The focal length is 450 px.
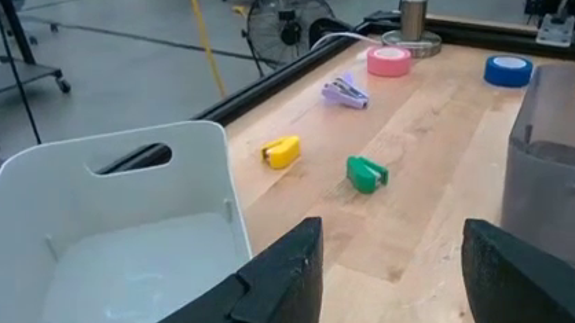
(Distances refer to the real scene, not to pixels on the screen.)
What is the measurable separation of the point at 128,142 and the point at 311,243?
268 millimetres

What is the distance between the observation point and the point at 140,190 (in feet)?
1.127

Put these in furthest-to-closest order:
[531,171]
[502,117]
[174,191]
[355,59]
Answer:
[355,59], [502,117], [174,191], [531,171]

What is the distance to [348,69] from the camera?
0.637m

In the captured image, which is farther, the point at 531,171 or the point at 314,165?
the point at 314,165

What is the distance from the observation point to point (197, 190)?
13.78 inches

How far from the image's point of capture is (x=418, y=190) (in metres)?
0.379

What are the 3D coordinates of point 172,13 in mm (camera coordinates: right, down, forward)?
(-1119, -1472, 4570)

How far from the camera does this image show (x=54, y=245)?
334 millimetres

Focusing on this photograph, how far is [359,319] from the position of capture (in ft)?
0.896

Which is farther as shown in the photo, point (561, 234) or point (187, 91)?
point (187, 91)

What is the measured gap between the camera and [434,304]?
27.6 cm

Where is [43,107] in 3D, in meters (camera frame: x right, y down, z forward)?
(-1.413, -0.316, 2.805)

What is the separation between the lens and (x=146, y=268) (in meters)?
0.325

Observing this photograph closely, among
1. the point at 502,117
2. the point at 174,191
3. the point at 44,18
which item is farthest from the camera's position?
the point at 44,18

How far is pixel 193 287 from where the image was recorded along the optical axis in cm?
30.6

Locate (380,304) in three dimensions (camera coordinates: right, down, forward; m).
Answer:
(0.060, 0.092, 0.281)

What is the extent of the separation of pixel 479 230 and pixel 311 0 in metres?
2.734

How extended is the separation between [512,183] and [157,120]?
2441 millimetres

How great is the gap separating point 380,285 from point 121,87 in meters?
2.985

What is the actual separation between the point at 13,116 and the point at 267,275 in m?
3.072

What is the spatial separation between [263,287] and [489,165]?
38.6 centimetres

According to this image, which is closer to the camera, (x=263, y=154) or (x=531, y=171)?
(x=531, y=171)
